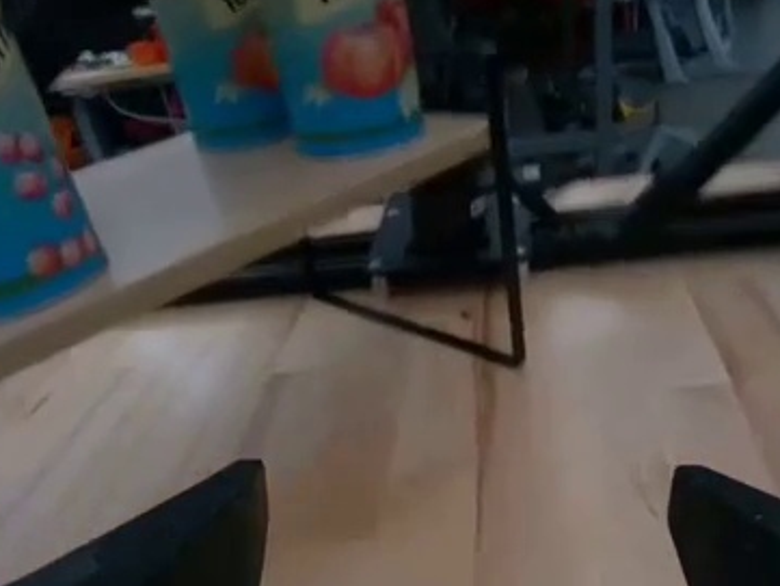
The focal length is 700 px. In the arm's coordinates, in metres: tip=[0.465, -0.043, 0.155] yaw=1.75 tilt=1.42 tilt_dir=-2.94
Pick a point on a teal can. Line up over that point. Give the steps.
Teal can: at (338, 24)
Where the gripper would land: below the image
Offset right in the image ≈ -0.040 m
Offset up in the image ≈ 0.255 m
Image right, in the arm's axes = (cos(yaw), sin(yaw)) = (cos(1.75), sin(1.75)) = (-0.178, 0.984)
Image up, in the arm's axes = (-sin(yaw), cos(yaw)) = (-0.984, -0.178)
Move = offset right × image right + offset up × image up = -0.040 × (-0.178, 0.984) + 0.255 × (-0.984, -0.178) = (-0.244, -0.085) m
New position = tip + move = (0.465, -0.043) + (-0.244, -0.085) = (0.221, -0.128) m
Length of the move = √((-0.244)² + (-0.085)²) = 0.258 m
Lined up before the move (within 0.02 m)? 0.258 ≥ 0.02, so no
